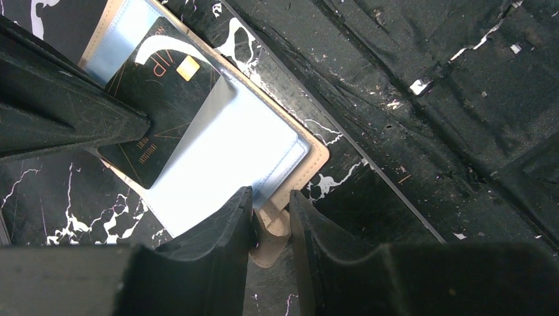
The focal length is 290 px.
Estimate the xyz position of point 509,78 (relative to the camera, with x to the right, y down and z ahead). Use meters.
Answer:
(0.097, -0.034, 0.116)

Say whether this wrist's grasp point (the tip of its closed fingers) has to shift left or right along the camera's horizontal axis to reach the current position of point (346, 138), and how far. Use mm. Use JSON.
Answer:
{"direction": "right", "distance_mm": 38}

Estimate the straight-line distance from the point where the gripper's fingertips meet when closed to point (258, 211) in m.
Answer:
0.01

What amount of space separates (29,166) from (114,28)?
138 mm

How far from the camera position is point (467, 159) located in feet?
0.42

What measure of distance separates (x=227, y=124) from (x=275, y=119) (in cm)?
2.7

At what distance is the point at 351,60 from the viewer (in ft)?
0.46

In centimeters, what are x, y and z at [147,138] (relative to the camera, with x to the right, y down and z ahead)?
(-7.3, -1.3, 16.5)

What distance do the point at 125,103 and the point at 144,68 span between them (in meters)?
0.02

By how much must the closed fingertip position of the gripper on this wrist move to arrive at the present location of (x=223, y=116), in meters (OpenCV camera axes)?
(-0.025, -0.042, 0.005)

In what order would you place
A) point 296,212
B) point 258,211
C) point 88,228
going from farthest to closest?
point 88,228 → point 258,211 → point 296,212

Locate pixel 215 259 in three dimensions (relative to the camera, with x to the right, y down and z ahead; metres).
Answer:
(-0.013, 0.022, 0.064)

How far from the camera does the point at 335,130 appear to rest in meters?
0.14

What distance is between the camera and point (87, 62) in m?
0.18

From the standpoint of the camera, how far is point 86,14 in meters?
0.18

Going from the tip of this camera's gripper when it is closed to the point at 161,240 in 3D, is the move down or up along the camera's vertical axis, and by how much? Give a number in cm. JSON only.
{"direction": "down", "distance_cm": 3.5}

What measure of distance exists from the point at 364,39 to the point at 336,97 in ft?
0.10

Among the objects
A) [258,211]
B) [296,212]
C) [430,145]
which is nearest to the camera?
[296,212]

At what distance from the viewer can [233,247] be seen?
0.09m

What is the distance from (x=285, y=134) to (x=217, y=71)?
0.05m

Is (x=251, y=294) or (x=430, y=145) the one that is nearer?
(x=430, y=145)

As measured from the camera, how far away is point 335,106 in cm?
14.6

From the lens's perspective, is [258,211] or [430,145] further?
[258,211]

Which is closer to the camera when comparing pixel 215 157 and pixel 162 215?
pixel 215 157

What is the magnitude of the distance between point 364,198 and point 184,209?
0.344 feet

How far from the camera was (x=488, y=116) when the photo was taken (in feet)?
0.40

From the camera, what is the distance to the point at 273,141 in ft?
0.49
